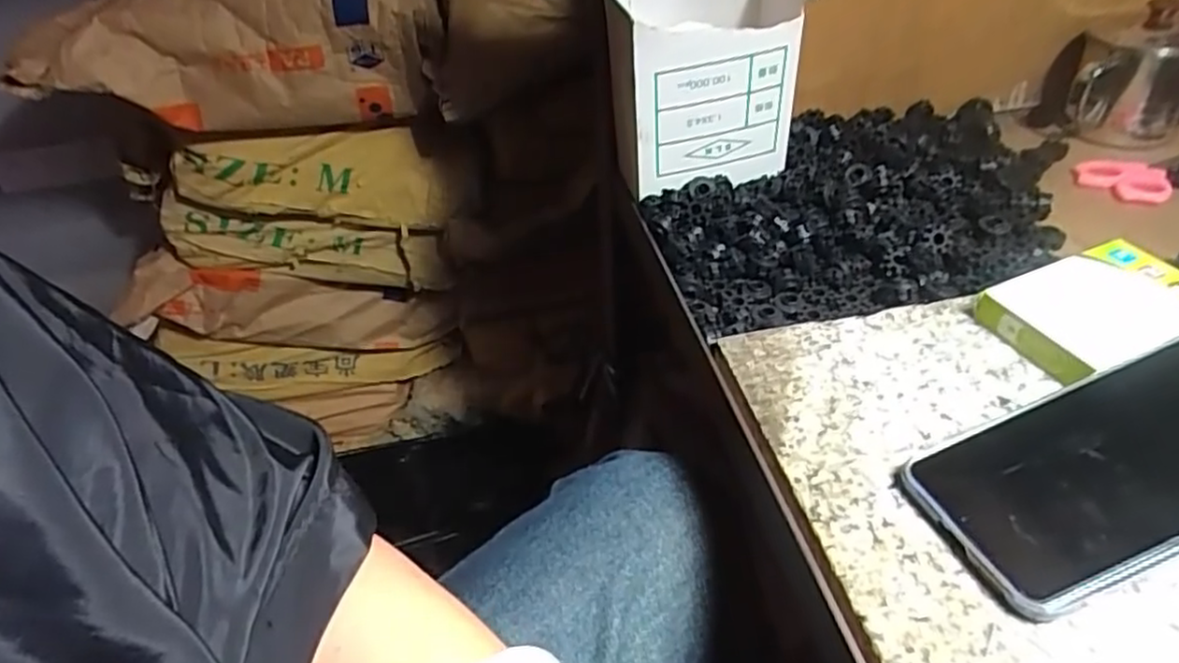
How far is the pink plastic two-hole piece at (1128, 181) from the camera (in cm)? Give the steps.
Edge pixels: (1073, 177), (1172, 185)
Real size ≈ 7.4 cm
Apparent size = √((1172 − 1073)² + (185 − 177)²) = 99 px
Focal length ≈ 700 px
Distance from the camera = focal length × real size / apparent size = 700 × 7.4 / 99 = 52.3 cm
